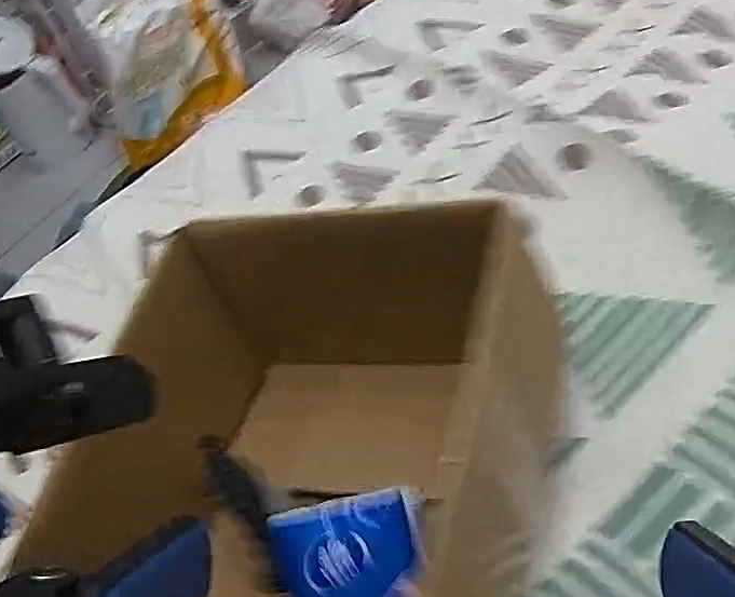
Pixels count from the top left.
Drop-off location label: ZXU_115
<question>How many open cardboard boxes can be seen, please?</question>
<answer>Just one</answer>
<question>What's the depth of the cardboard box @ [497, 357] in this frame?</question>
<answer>The cardboard box @ [497, 357] sits about 23.9 centimeters away.</answer>
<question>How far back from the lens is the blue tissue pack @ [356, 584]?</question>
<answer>Looks like 25.1 centimeters.</answer>
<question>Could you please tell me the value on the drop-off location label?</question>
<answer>The drop-off location label reads ZXU_115.</answer>
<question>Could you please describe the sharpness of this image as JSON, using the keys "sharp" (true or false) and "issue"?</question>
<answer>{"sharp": false, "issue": "blur"}</answer>
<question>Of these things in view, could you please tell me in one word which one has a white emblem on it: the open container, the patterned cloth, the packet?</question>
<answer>Packet</answer>
